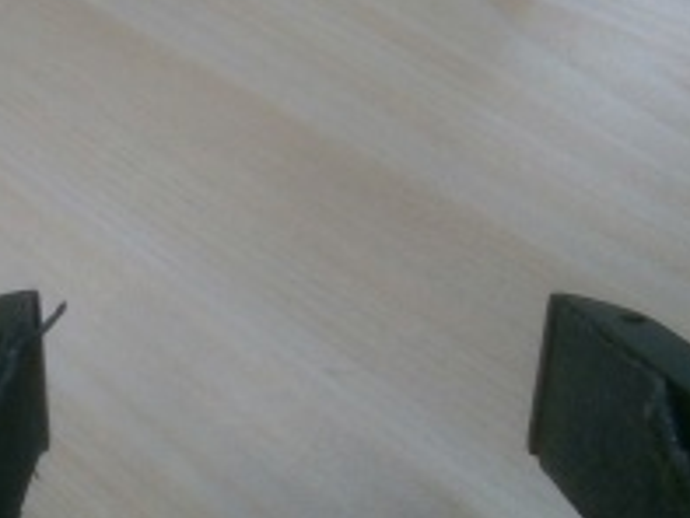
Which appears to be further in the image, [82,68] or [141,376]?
[82,68]

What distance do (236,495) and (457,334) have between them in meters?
0.052

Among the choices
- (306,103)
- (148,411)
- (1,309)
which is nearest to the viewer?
(1,309)

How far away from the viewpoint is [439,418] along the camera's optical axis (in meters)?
0.142

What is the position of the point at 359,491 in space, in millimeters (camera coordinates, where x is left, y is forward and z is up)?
(-2, 133, -40)

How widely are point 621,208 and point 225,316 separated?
0.283 ft

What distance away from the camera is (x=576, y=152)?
0.588 feet

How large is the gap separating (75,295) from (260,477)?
5.3 centimetres

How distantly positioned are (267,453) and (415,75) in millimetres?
100

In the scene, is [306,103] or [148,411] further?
[306,103]

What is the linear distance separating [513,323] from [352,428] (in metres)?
0.039

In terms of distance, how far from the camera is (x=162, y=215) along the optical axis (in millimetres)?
161

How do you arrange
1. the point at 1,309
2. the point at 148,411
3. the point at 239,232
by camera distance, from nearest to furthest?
the point at 1,309
the point at 148,411
the point at 239,232

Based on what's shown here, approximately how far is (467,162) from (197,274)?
6.5cm

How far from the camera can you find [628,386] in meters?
0.086

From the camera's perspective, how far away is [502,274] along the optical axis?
160mm

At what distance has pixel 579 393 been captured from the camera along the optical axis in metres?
0.096

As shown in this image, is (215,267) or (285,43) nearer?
(215,267)

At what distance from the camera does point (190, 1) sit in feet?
0.655

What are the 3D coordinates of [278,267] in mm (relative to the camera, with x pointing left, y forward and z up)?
(14, 157, -2)

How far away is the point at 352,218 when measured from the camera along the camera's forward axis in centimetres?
16.5

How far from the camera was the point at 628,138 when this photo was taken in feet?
0.598

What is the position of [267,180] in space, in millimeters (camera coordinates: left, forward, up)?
(17, 169, 17)
